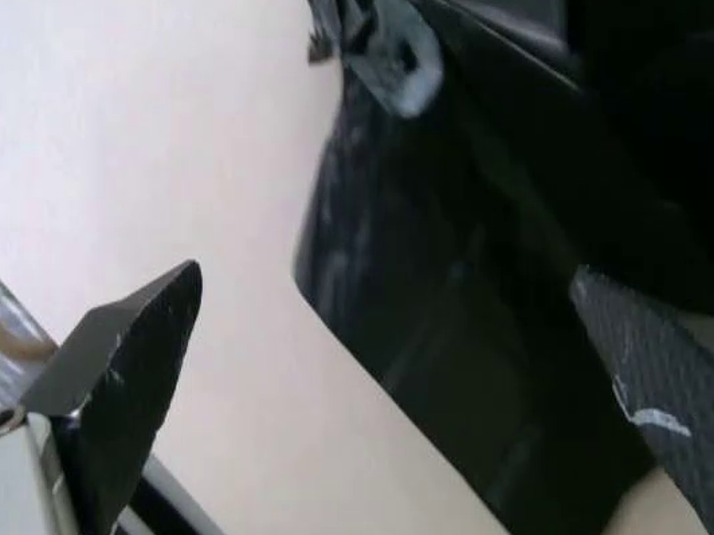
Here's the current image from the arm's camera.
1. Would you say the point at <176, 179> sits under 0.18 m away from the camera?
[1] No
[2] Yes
1
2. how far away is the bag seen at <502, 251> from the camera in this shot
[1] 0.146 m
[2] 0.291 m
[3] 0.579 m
2
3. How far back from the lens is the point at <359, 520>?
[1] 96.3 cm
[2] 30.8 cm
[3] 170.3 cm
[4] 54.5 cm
4
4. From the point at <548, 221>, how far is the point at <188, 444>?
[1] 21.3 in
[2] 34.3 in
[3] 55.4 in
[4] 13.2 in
1
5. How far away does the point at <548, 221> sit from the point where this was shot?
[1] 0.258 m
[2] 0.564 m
1
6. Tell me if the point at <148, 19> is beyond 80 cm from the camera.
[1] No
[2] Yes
1
